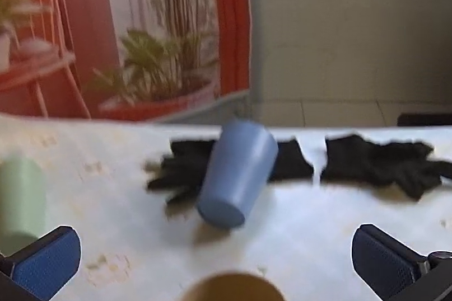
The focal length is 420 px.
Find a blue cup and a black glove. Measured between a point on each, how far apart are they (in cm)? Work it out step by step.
Blue cup: pixel (243, 155), depth ~ 43.5 cm
Black glove: pixel (405, 165), depth ~ 46.1 cm
Difference across the image ~ 19.7 cm
Depth difference = 46.1 - 43.5 = 2.6 cm
Total distance = sqrt(difference across the image**2 + depth difference**2) = sqrt(19.7**2 + 2.6**2) = 19.9 cm
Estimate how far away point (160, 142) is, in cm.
56.9
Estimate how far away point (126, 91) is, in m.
1.081
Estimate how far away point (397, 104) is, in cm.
148.8
